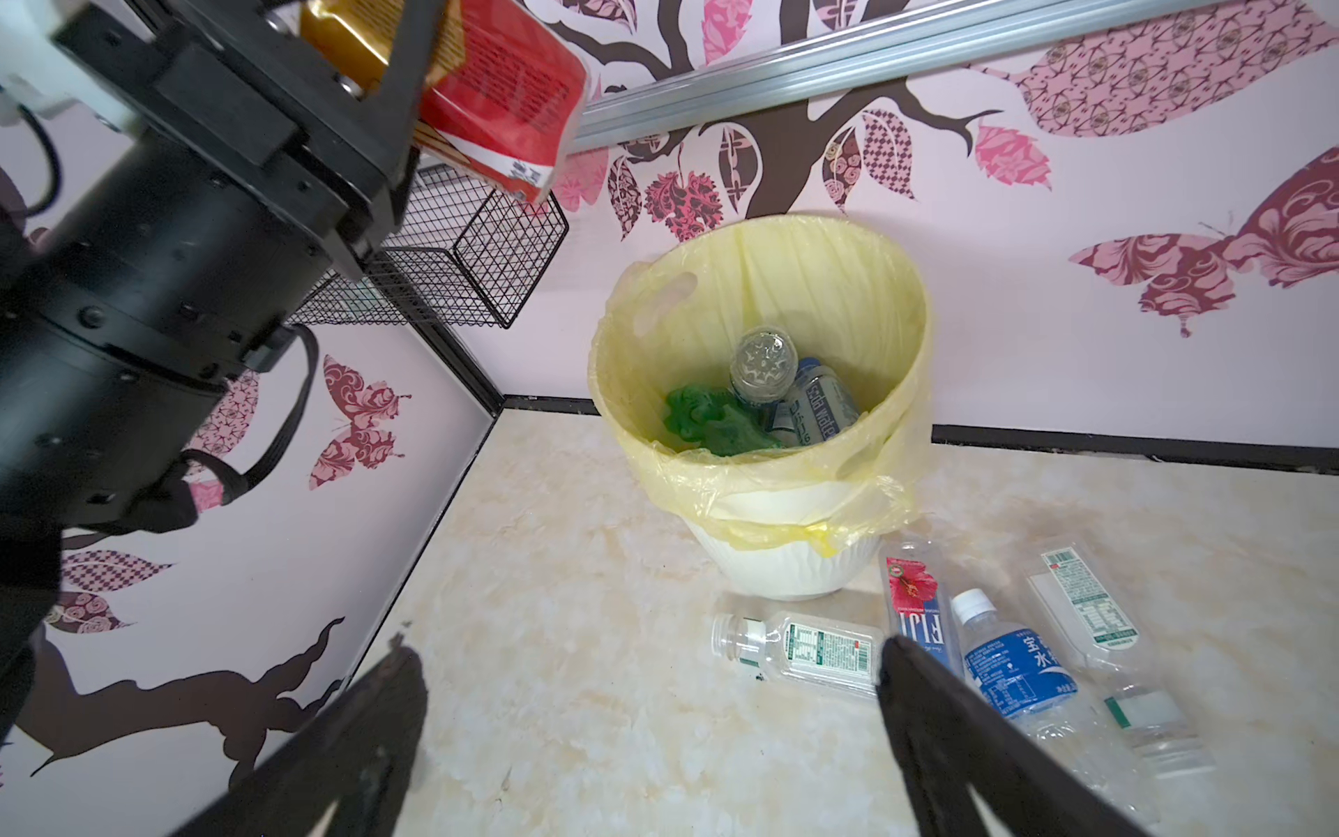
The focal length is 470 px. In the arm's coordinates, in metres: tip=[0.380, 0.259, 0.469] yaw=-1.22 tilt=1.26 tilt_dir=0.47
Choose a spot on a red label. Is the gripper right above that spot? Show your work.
Red label: at (499, 95)
Spot straight below the gripper: (819, 832)
Gap right in the image ≈ -0.034 m
Gap up in the image ≈ 0.168 m
Image right, in the arm's axes = (cos(yaw), sin(yaw)) = (cos(-1.22), sin(-1.22)) = (0.344, -0.939)
Image up, in the arm's axes = (-sin(yaw), cos(yaw)) = (0.939, 0.344)
Move = gap right · image right + gap up · image up = -0.034 · (0.344, -0.939) + 0.168 · (0.939, 0.344) = (0.146, 0.090) m
New position = tip + move = (0.380, 0.259) + (0.146, 0.090) = (0.526, 0.349) m
Distance to move = √(0.146² + 0.090²) = 0.172 m
Lined up (within 0.02 m)? 0.172 ≥ 0.02, so no
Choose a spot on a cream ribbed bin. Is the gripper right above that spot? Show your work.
Cream ribbed bin: at (775, 569)
Spot straight below the gripper: (819, 832)
Gap right in the image ≈ 0.010 m (measured in the arm's xy plane; from this camera angle, the point appears left of the landing spot)
Gap up in the image ≈ 0.170 m
Image right, in the arm's axes = (cos(yaw), sin(yaw)) = (cos(-1.22), sin(-1.22)) = (0.344, -0.939)
Image up, in the arm's axes = (-sin(yaw), cos(yaw)) = (0.939, 0.344)
Move = gap right · image right + gap up · image up = 0.010 · (0.344, -0.939) + 0.170 · (0.939, 0.344) = (0.163, 0.049) m
New position = tip + move = (0.380, 0.259) + (0.163, 0.049) = (0.543, 0.308) m
Distance to move = √(0.163² + 0.049²) = 0.170 m
Lined up (within 0.02 m)? 0.170 ≥ 0.02, so no
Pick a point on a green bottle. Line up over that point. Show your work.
Green bottle: at (706, 424)
Spot straight below the gripper: (819, 832)
Gap right in the image ≈ -0.028 m
Gap up in the image ≈ 0.297 m
Image right, in the arm's axes = (cos(yaw), sin(yaw)) = (cos(-1.22), sin(-1.22)) = (0.344, -0.939)
Image up, in the arm's axes = (-sin(yaw), cos(yaw)) = (0.939, 0.344)
Move = gap right · image right + gap up · image up = -0.028 · (0.344, -0.939) + 0.297 · (0.939, 0.344) = (0.269, 0.128) m
New position = tip + move = (0.380, 0.259) + (0.269, 0.128) = (0.649, 0.387) m
Distance to move = √(0.269² + 0.128²) = 0.298 m
Lined up to begin with (within 0.02 m)? 0.298 ≥ 0.02, so no
